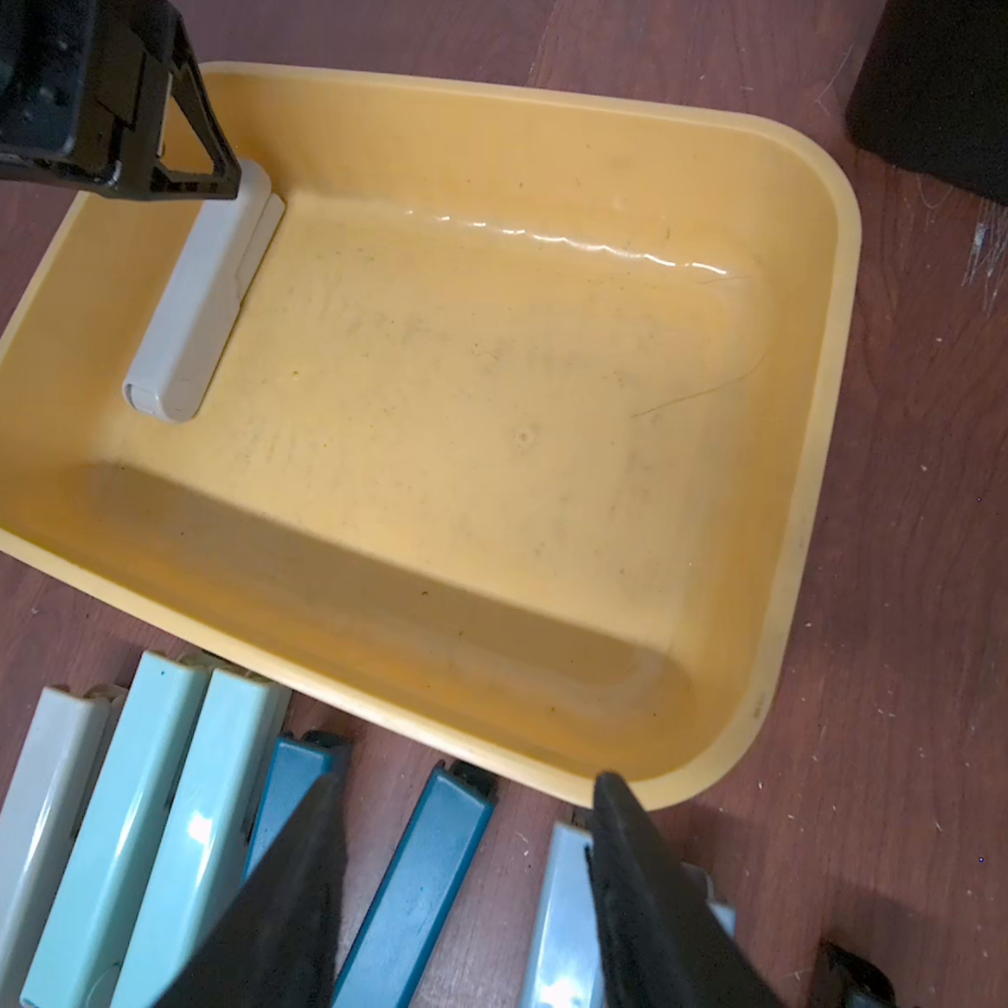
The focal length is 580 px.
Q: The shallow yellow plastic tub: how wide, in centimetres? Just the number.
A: 24.8
